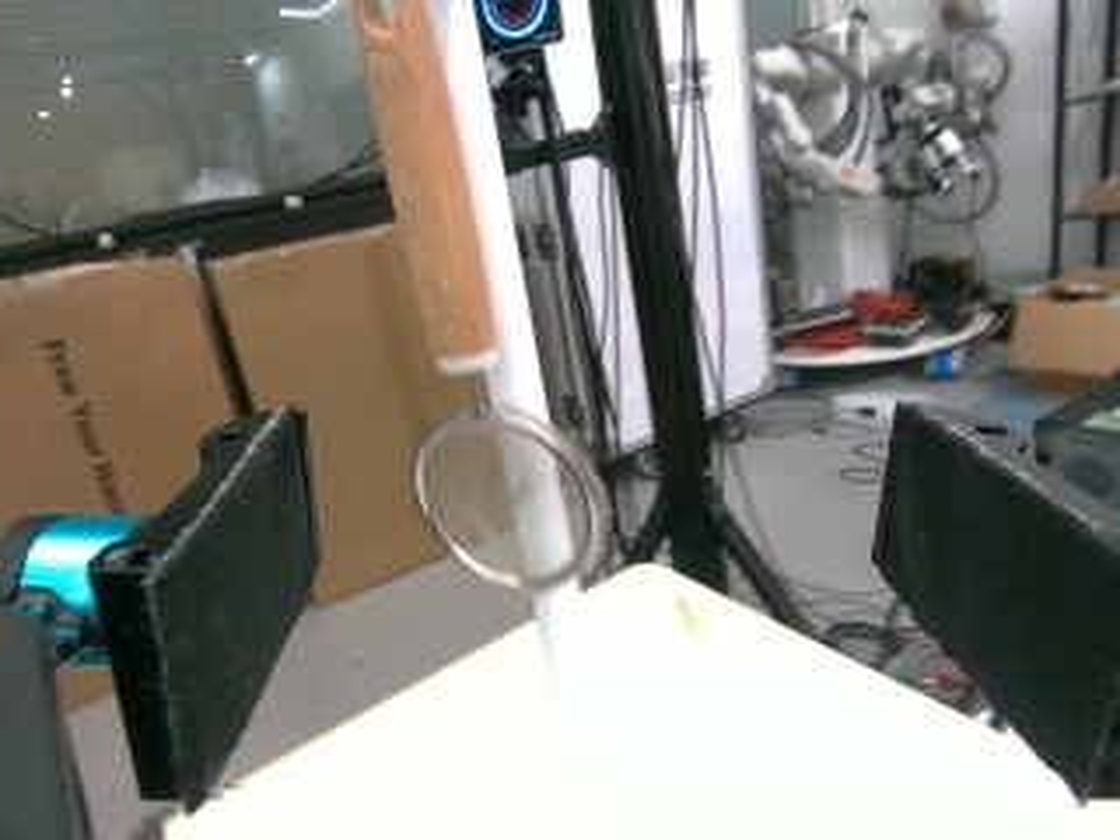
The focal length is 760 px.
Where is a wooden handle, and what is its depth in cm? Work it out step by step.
Position in the image: (421, 152)
Opposite edges: (393, 191), (468, 176)
Size in the image = sqrt((468 - 393)**2 + (191 - 176)**2) = 76 px
Actual size ~ 2.3 cm
Distance = focal length * actual size / size in the image = 760 * 2.3 / 76 = 23.0 cm
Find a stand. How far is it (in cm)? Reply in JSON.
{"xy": [691, 516], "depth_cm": 145.9}
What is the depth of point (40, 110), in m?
2.131
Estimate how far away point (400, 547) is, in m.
2.119
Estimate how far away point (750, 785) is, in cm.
42.5
